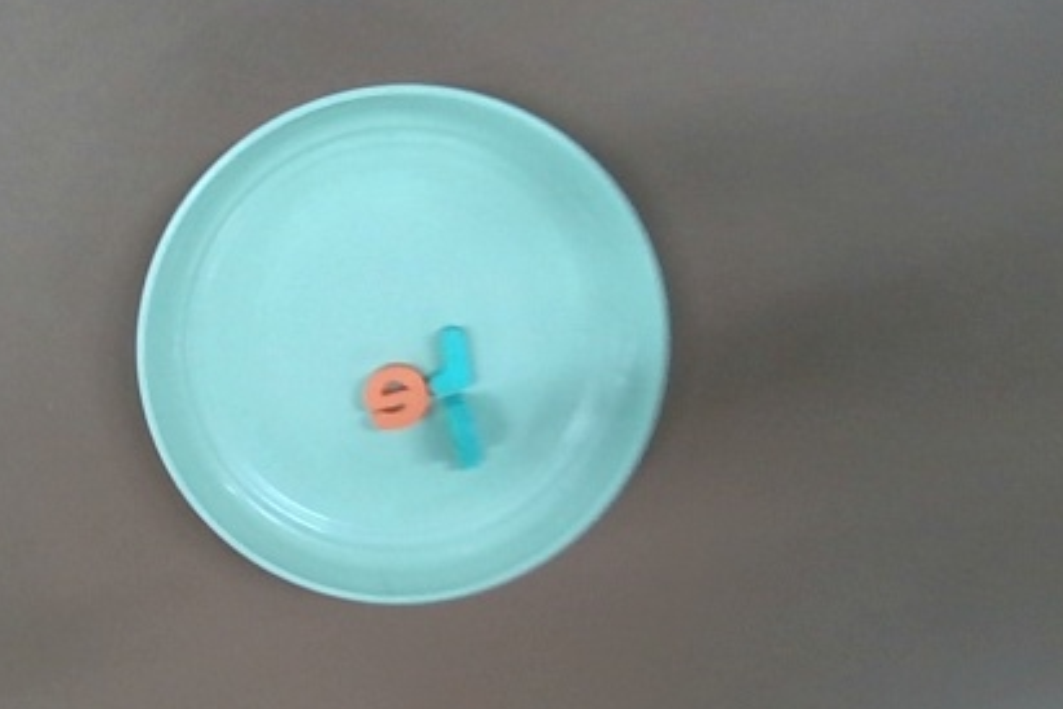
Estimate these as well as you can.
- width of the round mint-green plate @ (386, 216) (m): 0.196
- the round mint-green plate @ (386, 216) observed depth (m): 0.375
